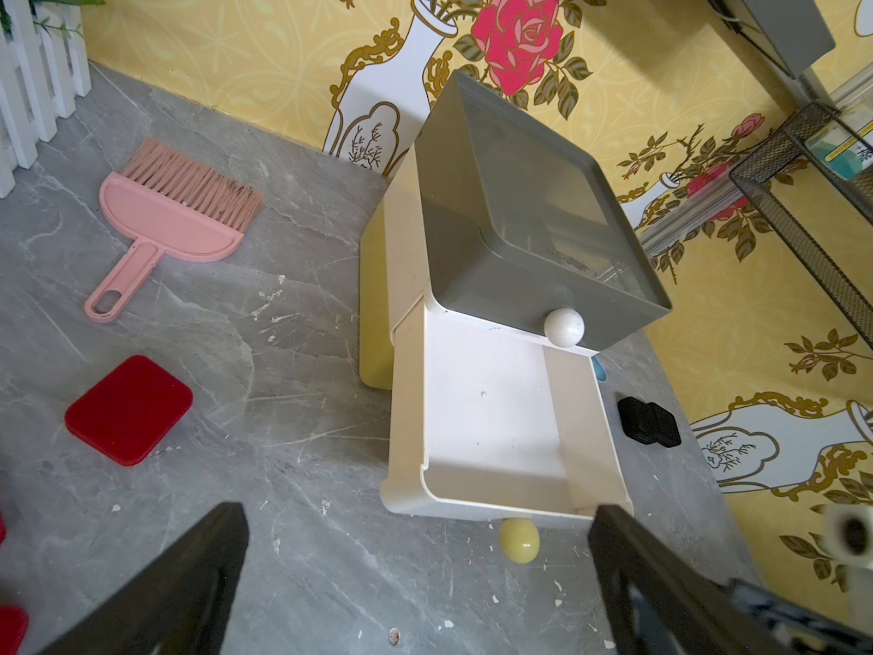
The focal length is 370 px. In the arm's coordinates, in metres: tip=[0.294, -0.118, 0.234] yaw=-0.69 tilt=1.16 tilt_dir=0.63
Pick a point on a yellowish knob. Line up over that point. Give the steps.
Yellowish knob: at (520, 537)
Where the gripper would land: (250, 573)
Gap right in the image ≈ 0.157 m
Gap up in the image ≈ 0.019 m
Image right, in the arm's axes = (cos(yaw), sin(yaw)) = (cos(-0.69), sin(-0.69)) = (0.771, -0.637)
Image up, in the arm's axes = (-sin(yaw), cos(yaw)) = (0.637, 0.771)
Move = gap right × image right + gap up × image up = 0.157 × (0.771, -0.637) + 0.019 × (0.637, 0.771) = (0.133, -0.085) m
New position = tip + move = (0.294, -0.118) + (0.133, -0.085) = (0.427, -0.203) m
Length of the move = √(0.133² + (-0.085)²) = 0.158 m
Lined up before moving (within 0.02 m)? 0.158 ≥ 0.02, so no
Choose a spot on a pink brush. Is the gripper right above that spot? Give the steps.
Pink brush: at (171, 203)
Where the gripper would land: (250, 573)
Gap right in the image ≈ -0.146 m
Gap up in the image ≈ 0.279 m
Image right, in the arm's axes = (cos(yaw), sin(yaw)) = (cos(-0.69), sin(-0.69)) = (0.771, -0.637)
Image up, in the arm's axes = (-sin(yaw), cos(yaw)) = (0.637, 0.771)
Move = gap right × image right + gap up × image up = -0.146 × (0.771, -0.637) + 0.279 × (0.637, 0.771) = (0.065, 0.308) m
New position = tip + move = (0.294, -0.118) + (0.065, 0.308) = (0.359, 0.190) m
Length of the move = √(0.065² + 0.308²) = 0.315 m
Lined up (within 0.02 m)? 0.315 ≥ 0.02, so no
